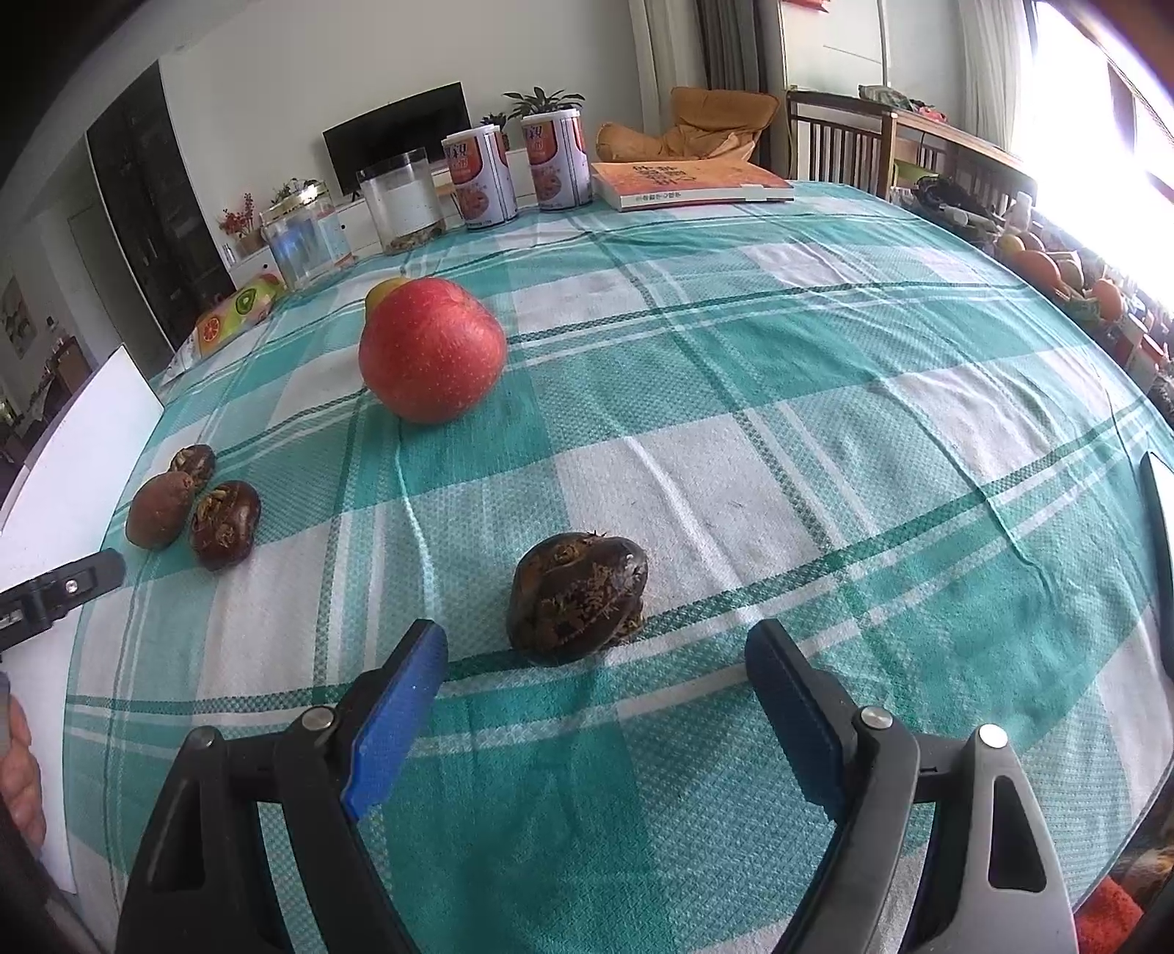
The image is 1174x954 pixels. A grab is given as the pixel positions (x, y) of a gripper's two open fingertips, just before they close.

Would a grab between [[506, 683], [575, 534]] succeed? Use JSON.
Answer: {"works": true}

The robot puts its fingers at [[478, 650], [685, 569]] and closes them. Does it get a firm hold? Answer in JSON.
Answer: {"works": true}

